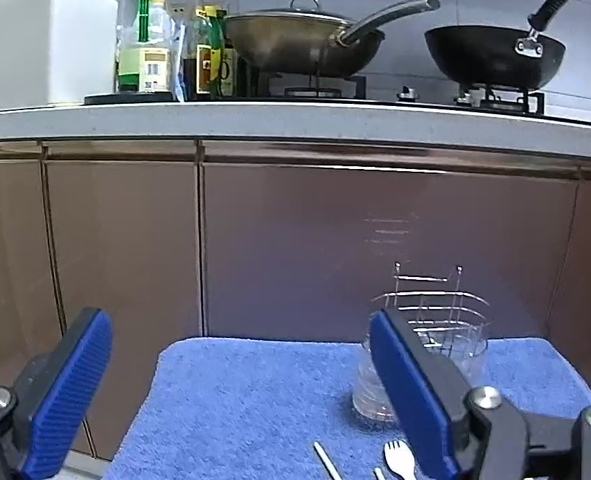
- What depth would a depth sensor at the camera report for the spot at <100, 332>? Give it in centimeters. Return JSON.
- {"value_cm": 10.6}
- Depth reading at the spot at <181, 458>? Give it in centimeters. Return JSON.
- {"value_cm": 38.2}
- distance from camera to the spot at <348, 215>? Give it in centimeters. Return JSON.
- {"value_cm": 56.0}
